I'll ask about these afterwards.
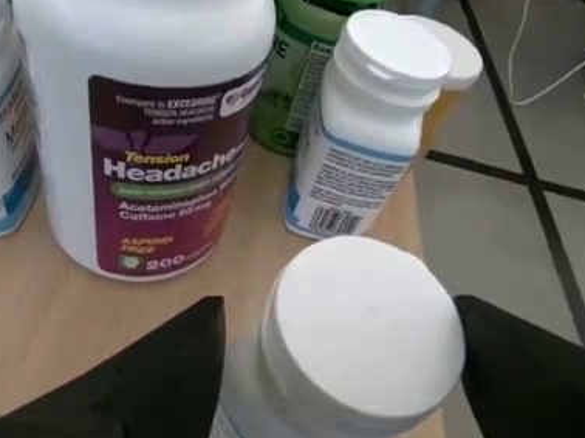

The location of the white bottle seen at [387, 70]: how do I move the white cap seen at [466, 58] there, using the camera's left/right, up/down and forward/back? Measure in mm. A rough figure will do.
Left by 48 millimetres, then down by 25 millimetres, then back by 62 millimetres
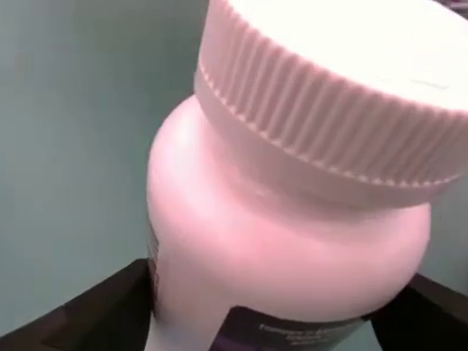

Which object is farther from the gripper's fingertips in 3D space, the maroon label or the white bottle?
The white bottle
